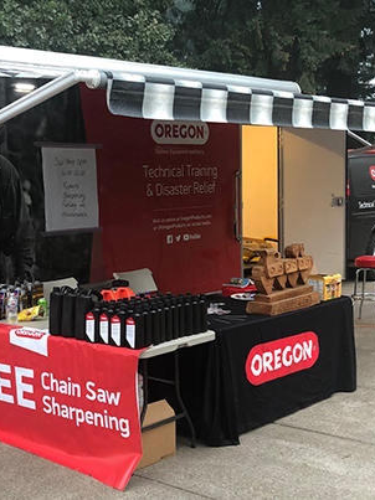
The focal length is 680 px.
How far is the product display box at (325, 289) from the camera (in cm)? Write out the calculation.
Opposite edges: (308, 283), (341, 283)
Real size ≈ 26.4 cm
Size in pixels = 341 − 308 = 33 px
Depth = focal length × real size / size in pixels = 680 × 26.4 / 33 = 544.0 cm
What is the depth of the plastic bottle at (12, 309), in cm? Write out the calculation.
Opposite edges: (12, 292), (12, 323)
Real size ≈ 21.7 cm
Size in pixels = 323 − 292 = 31 px
Depth = focal length × real size / size in pixels = 680 × 21.7 / 31 = 476.0 cm
